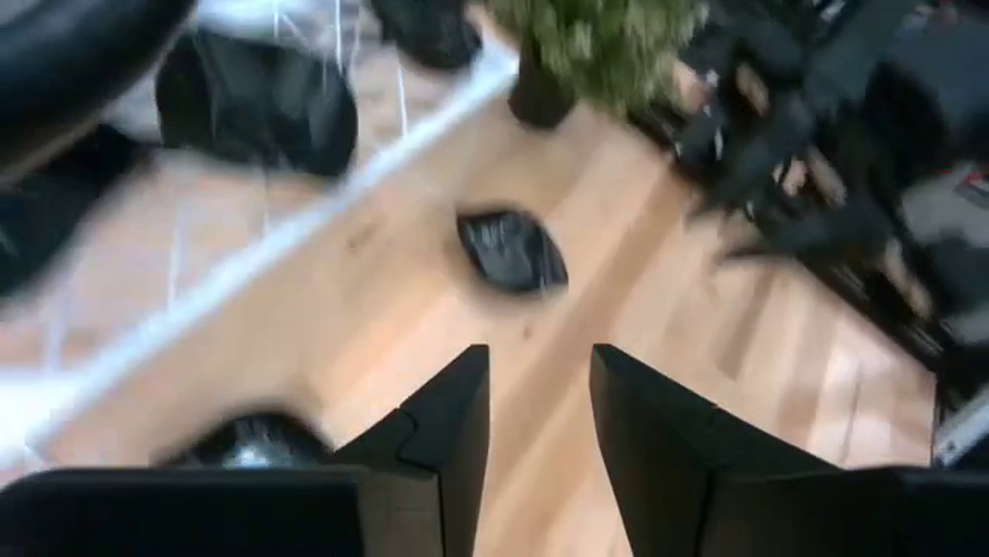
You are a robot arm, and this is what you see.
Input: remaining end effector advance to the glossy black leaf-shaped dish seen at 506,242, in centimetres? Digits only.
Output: 32.3
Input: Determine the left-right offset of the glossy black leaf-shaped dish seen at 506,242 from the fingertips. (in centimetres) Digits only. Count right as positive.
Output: -0.4
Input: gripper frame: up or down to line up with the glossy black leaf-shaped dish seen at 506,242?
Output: down
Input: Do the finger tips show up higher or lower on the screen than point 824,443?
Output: higher
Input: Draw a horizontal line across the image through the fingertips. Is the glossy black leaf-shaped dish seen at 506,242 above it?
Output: yes
